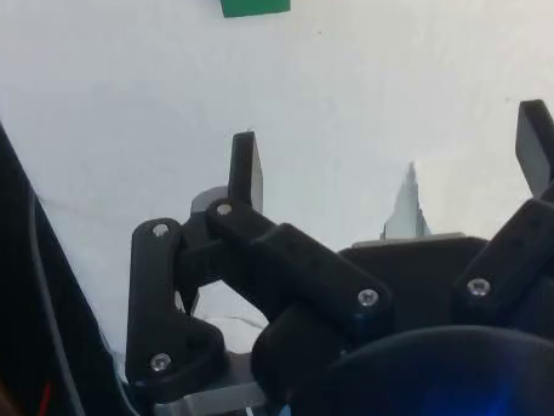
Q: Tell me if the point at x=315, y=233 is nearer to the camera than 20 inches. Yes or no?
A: No.
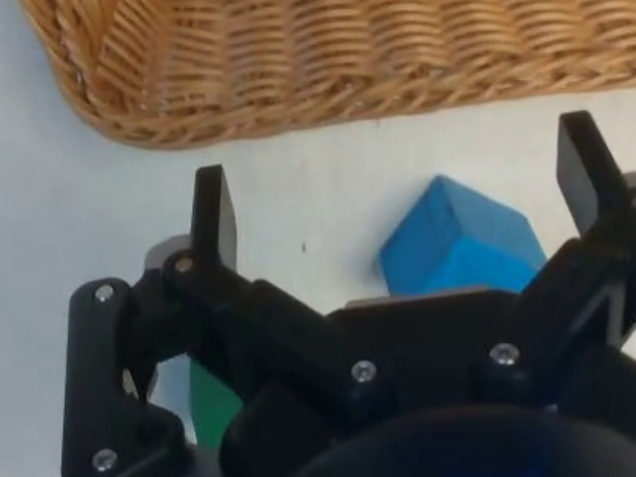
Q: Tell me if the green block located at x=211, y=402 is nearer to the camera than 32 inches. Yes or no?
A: Yes.
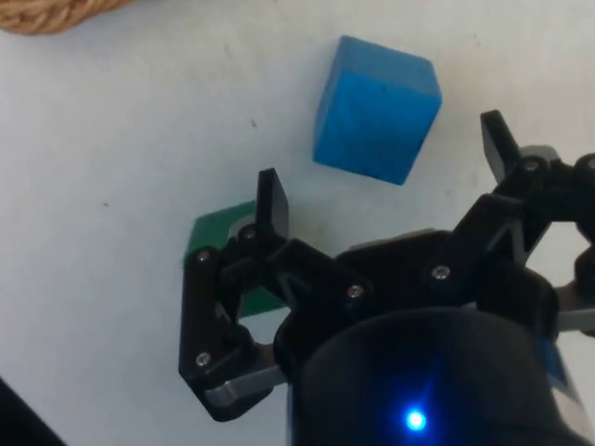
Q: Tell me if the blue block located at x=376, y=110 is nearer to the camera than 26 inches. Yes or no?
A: Yes.
